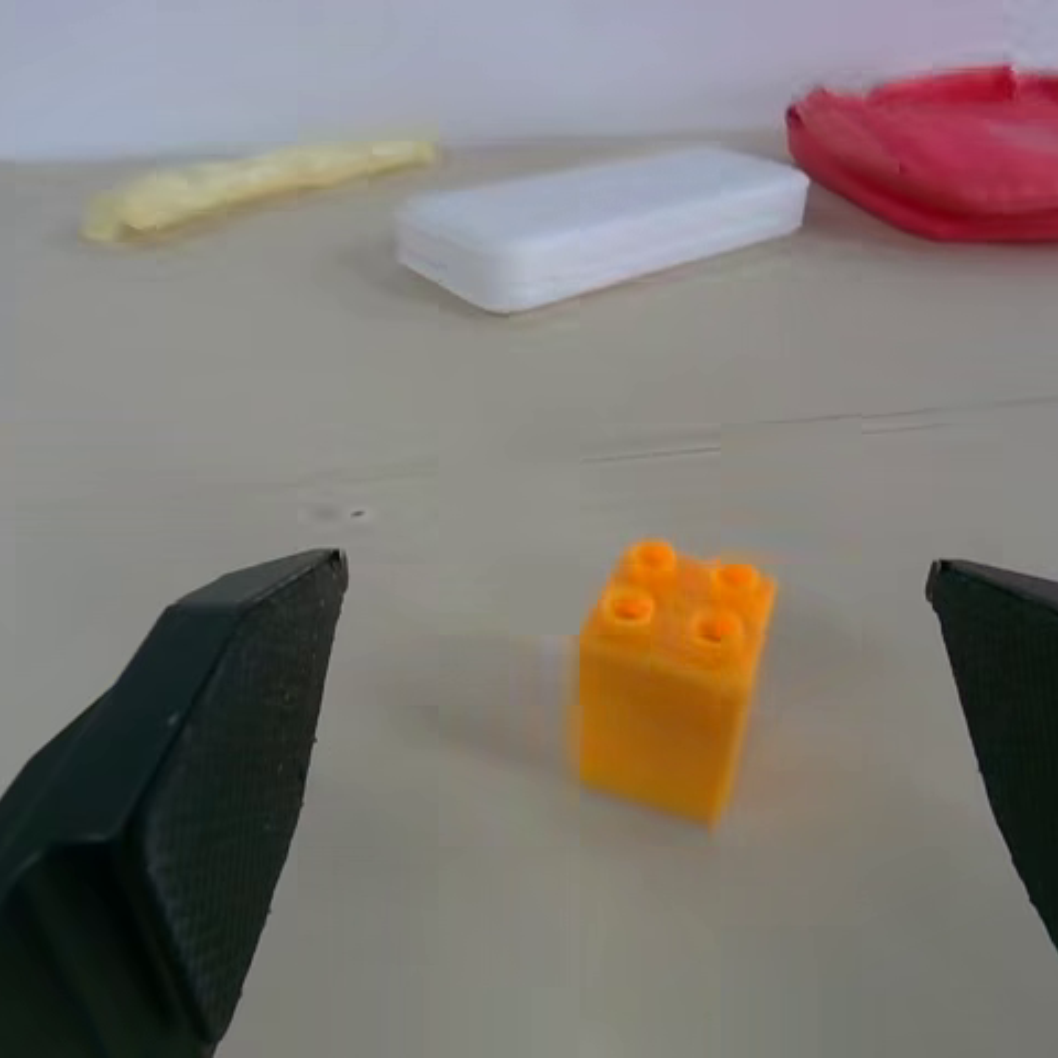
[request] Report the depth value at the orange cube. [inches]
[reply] Looks like 6.0 inches.
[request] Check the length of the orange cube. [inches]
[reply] Maybe 1.9 inches.
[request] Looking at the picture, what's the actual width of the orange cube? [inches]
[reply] Looks like 1.3 inches.
